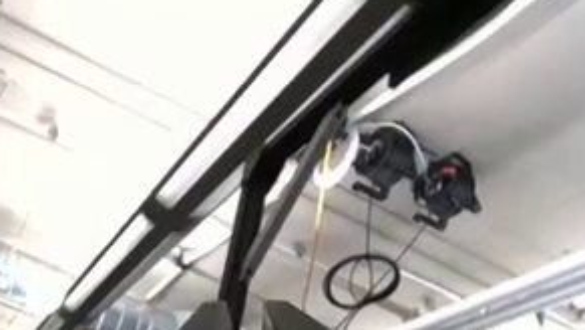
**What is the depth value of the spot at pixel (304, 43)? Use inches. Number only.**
61.1

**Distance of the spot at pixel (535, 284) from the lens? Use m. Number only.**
3.056

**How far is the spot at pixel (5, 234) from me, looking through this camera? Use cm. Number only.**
383.2

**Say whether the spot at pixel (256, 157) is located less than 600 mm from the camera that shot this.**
Nope

